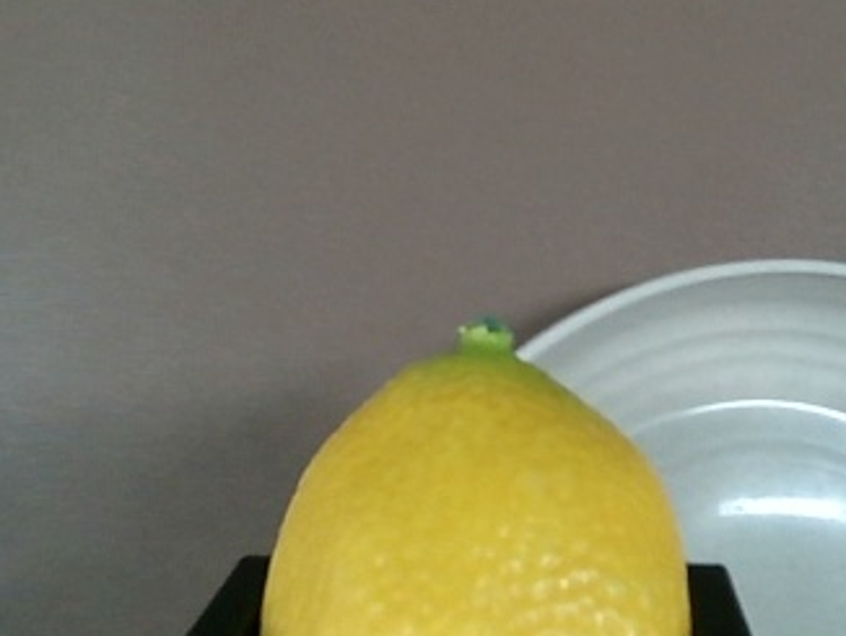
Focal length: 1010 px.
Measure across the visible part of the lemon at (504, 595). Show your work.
True size ≈ 5.5 cm
Endpoints: (265, 595), (686, 595)
Size in pixels = 686 - 265 = 421 px
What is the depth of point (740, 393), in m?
0.227
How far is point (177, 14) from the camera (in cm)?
23.9
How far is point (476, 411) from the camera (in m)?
0.137
